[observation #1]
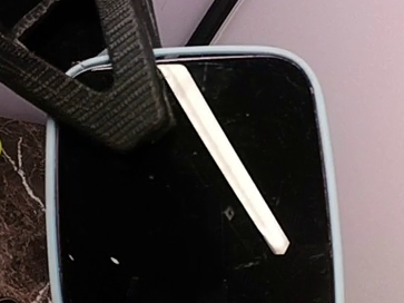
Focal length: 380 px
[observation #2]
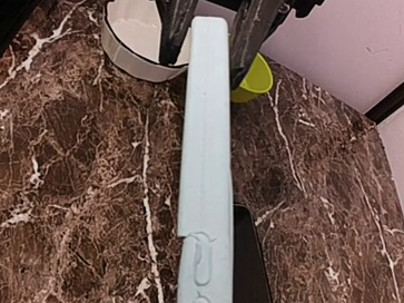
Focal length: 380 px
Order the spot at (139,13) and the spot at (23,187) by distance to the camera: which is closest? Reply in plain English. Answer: The spot at (23,187) is nearer.
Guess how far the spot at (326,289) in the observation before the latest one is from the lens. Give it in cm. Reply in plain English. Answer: Roughly 8.8 cm.
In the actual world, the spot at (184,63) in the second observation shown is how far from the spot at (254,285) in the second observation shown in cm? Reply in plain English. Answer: Estimated: 27.0 cm.
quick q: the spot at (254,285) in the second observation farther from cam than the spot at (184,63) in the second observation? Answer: no
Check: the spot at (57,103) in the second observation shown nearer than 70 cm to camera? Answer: yes
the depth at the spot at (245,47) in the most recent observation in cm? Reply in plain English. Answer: Its depth is about 12.3 cm.
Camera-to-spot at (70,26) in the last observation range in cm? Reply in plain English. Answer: Roughly 44.7 cm from the viewpoint.
